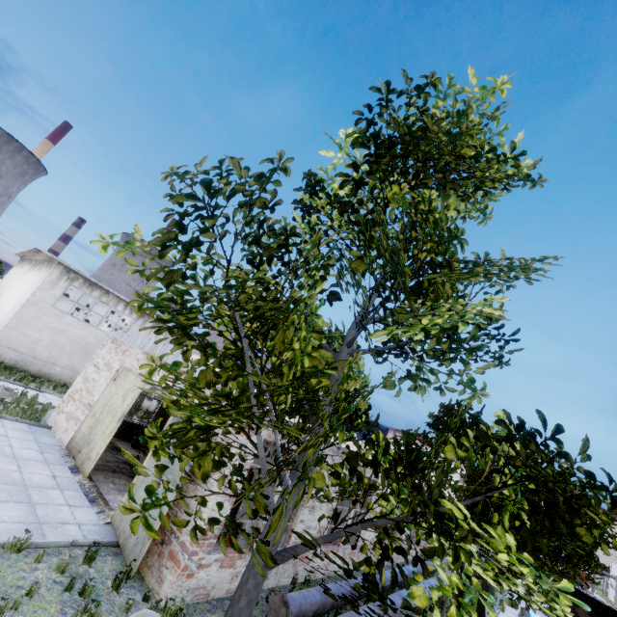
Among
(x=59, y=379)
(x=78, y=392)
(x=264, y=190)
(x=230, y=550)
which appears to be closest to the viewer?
(x=264, y=190)

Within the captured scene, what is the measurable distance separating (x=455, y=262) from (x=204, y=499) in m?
4.25

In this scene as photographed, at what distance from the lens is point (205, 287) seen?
1.99 meters

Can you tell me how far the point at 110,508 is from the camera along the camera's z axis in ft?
33.7

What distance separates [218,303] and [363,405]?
1911 mm

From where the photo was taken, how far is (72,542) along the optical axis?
7.88 m

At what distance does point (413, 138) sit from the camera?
419 centimetres

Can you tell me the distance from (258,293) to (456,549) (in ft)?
8.67

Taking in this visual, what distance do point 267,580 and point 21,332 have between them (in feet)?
75.6

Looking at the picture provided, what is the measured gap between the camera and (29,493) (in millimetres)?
9219

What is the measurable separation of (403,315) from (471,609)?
3.12m

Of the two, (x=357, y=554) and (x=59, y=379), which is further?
(x=59, y=379)

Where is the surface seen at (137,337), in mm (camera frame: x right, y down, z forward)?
(-8078, 1388, 14562)

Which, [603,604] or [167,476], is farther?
[603,604]

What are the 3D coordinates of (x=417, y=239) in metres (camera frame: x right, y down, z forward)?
(1.42, -0.90, 4.02)

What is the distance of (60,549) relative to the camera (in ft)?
25.1

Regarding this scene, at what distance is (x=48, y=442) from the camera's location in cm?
1315

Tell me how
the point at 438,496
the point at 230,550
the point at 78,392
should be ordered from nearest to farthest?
the point at 438,496
the point at 230,550
the point at 78,392

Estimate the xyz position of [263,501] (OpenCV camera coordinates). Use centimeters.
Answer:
(-49, 210, 335)

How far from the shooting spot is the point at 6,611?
18.3ft

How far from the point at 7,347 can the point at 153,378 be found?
1663 centimetres

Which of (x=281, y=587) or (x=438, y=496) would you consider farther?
(x=281, y=587)

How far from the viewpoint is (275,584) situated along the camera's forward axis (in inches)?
416
